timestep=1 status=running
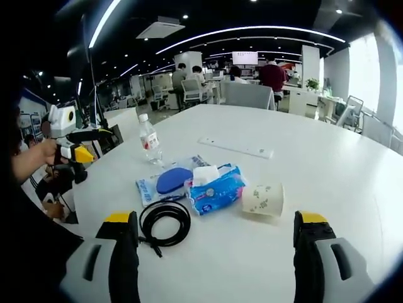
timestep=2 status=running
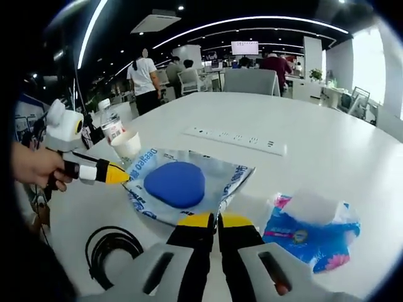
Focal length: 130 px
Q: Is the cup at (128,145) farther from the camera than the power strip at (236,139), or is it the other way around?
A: The power strip is the more distant one.
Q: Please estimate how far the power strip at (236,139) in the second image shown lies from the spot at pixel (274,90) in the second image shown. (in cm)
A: That's roughly 72.8 centimetres.
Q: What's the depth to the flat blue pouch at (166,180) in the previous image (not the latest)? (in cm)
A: Around 36.4 centimetres.
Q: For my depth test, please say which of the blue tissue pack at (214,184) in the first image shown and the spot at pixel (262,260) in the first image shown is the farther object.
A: Probably the blue tissue pack at (214,184) in the first image shown.
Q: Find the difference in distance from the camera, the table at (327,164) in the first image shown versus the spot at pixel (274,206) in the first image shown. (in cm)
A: 13.4 centimetres behind.
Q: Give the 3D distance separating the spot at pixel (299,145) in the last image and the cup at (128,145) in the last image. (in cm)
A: About 40.0 centimetres, straight-line.
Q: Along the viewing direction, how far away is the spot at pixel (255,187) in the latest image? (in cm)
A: The spot at pixel (255,187) in the latest image sits about 21.3 centimetres away.
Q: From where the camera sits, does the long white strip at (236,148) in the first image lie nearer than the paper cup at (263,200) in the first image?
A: No
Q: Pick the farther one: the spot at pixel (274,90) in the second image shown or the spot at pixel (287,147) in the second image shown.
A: Farther: the spot at pixel (274,90) in the second image shown
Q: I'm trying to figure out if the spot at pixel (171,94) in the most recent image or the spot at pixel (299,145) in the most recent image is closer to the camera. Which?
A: The nearer one is the spot at pixel (299,145) in the most recent image.
